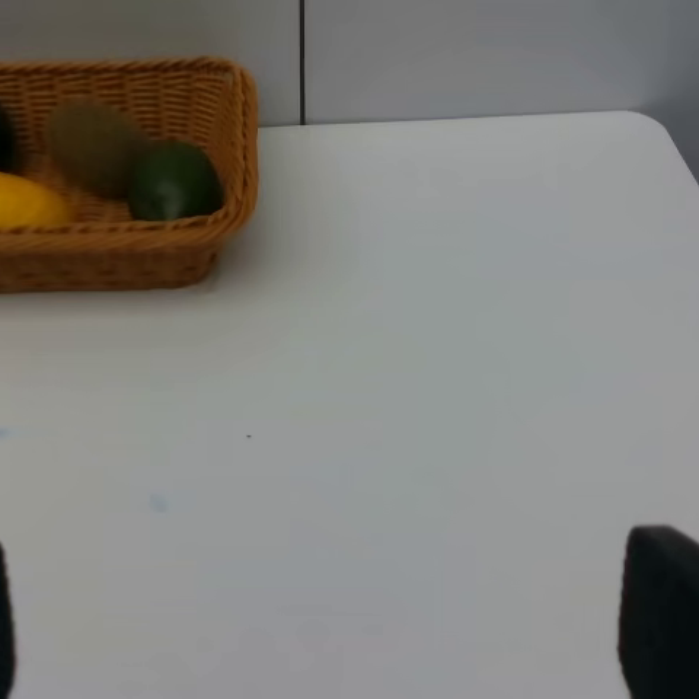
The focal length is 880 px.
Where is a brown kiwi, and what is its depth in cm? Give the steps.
Location: (93, 141)
Edge pixels: (75, 183), (109, 108)
Span in the image = sqrt((109 - 75)^2 + (183 - 108)^2) = 82 px
Actual span ≈ 5.2 cm
Distance = focal length * actual span / span in the image = 880 * 5.2 / 82 = 55.8 cm
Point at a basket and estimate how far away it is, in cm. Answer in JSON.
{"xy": [200, 101], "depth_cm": 60.3}
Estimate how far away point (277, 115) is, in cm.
64.1
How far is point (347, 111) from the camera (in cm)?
63.5
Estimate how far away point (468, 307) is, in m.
0.499
